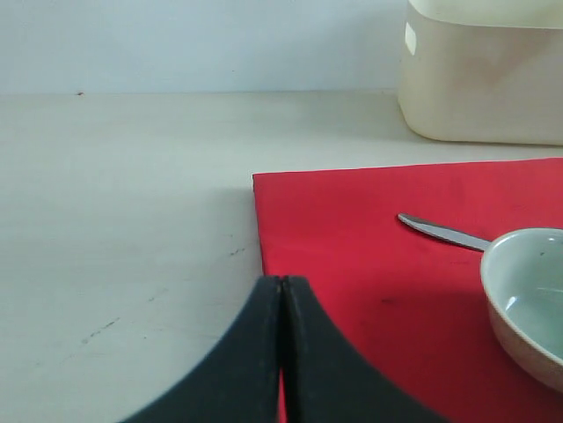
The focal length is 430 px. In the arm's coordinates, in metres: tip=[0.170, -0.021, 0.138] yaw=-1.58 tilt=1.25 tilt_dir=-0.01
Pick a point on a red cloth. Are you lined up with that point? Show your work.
Red cloth: pixel (352, 228)
Going straight down, the gripper lands: below the picture
Gap right in the picture: about 0.062 m
Gap up in the picture: about 0.200 m
Picture right, in the arm's axes = (cos(yaw), sin(yaw)) = (cos(-1.58), sin(-1.58)) = (-0.009, -1.000)
Picture up, in the arm's axes = (-sin(yaw), cos(yaw)) = (1.000, -0.009)
Move = gap right * picture right + gap up * picture up = 0.062 * (-0.009, -1.000) + 0.200 * (1.000, -0.009) = (0.199, -0.064) m
Target = tip + move = (0.170, -0.021) + (0.199, -0.064) = (0.369, -0.085) m
Length of the move = sqrt(0.199^2 + (-0.064)^2) = 0.209 m
Lined up (within 0.02 m)? 0.209 >= 0.02, so no
